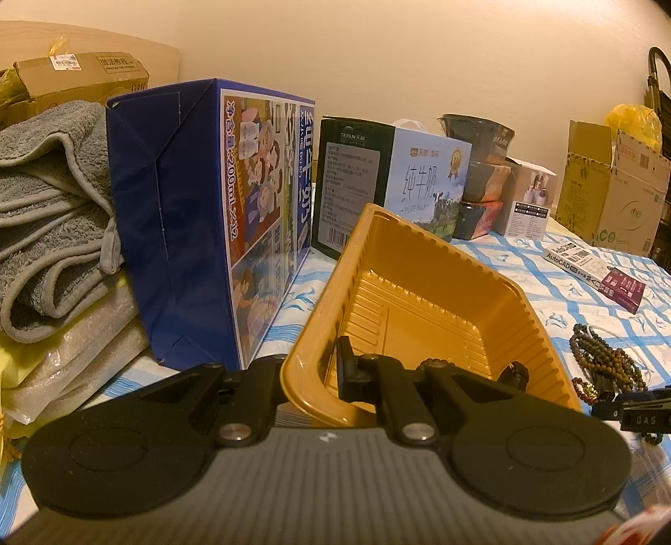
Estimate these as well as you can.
(1) The point at (241, 364) is how far from the camera in cm?
Solution: About 22.5cm.
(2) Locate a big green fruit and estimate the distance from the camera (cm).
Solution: No big green fruit in this image.
(3) Is an orange plastic tray in the frame?
Solution: Yes.
(4) Does the photo show a blue milk carton box?
Solution: Yes.
